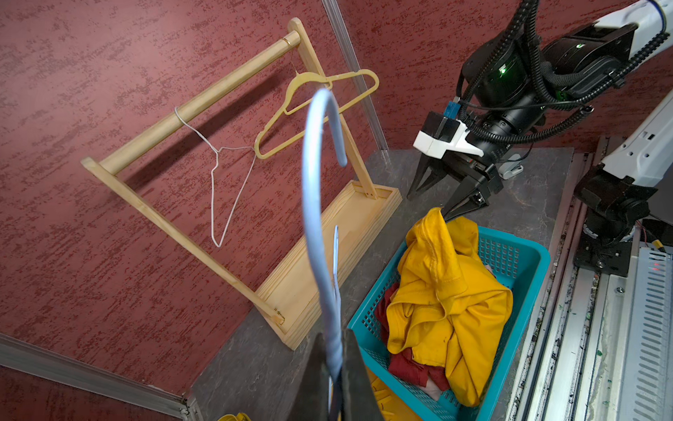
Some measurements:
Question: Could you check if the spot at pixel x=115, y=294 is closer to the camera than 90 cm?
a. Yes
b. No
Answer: a.

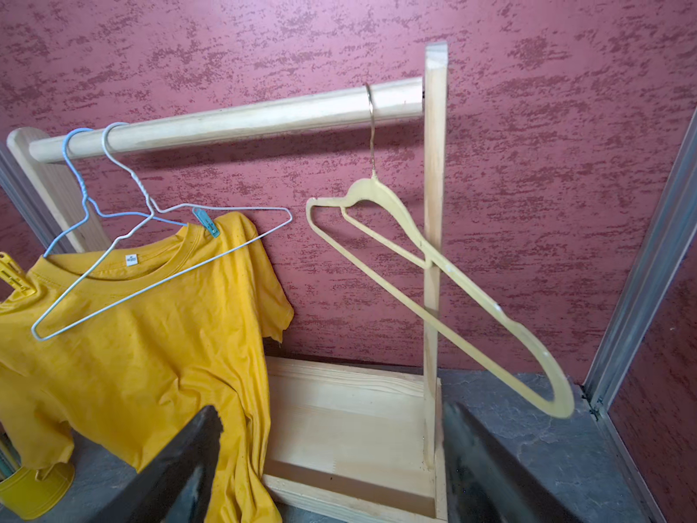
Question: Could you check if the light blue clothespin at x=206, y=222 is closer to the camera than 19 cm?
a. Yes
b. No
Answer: b.

